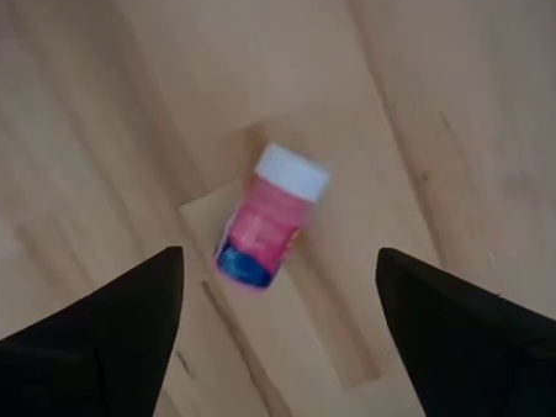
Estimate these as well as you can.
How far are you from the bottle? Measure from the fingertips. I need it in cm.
Something like 10.0cm.
